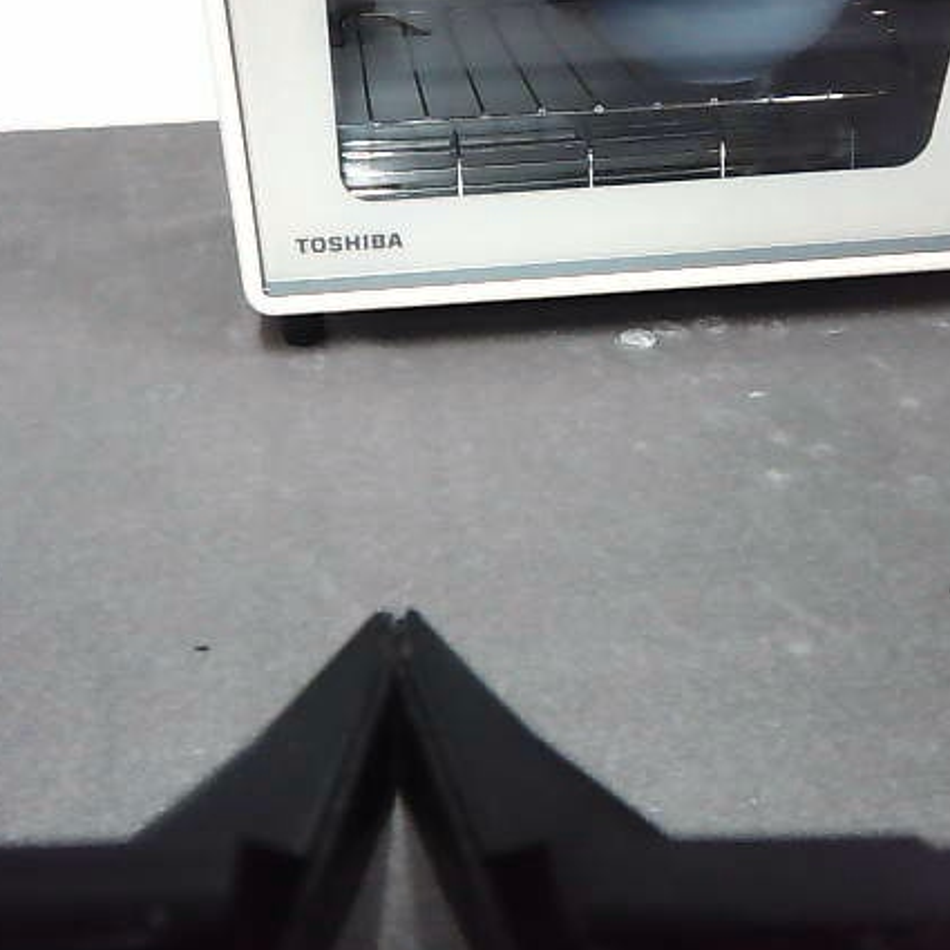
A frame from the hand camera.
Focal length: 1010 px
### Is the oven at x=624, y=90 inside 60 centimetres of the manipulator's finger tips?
yes

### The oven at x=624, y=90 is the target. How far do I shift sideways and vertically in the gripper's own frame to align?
right by 8.2 centimetres, up by 6.0 centimetres

